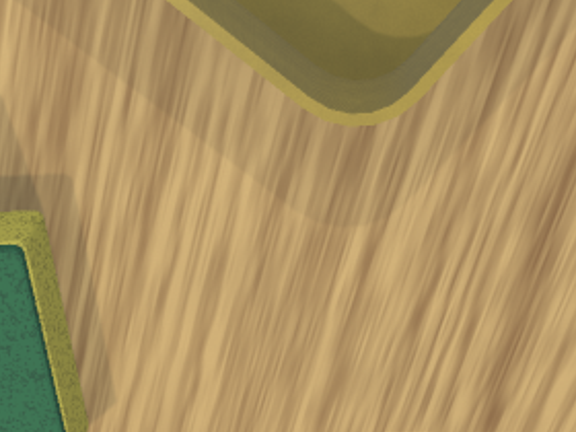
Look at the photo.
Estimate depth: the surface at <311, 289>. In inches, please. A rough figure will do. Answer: 18
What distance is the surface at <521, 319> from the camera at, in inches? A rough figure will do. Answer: 18
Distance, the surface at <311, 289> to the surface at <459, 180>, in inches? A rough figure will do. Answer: 3
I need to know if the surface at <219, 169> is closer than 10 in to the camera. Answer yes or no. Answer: No.
